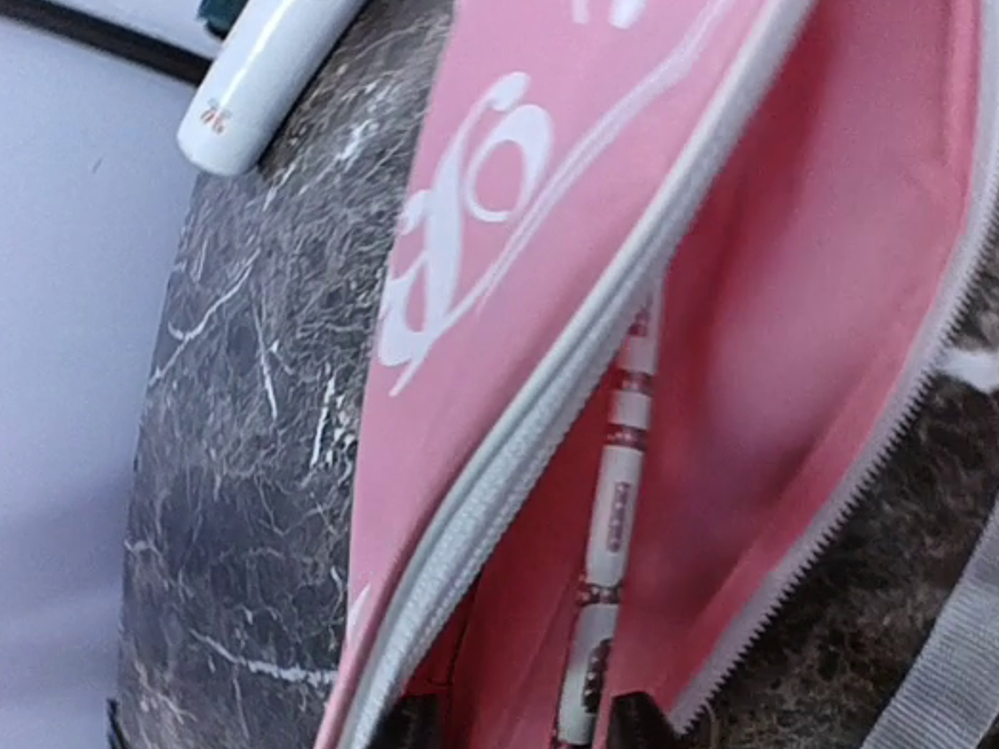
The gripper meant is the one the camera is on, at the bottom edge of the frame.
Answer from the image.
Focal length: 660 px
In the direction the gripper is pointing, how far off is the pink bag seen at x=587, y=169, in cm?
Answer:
4.7
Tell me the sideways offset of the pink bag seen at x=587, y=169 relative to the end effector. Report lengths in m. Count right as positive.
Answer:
0.010
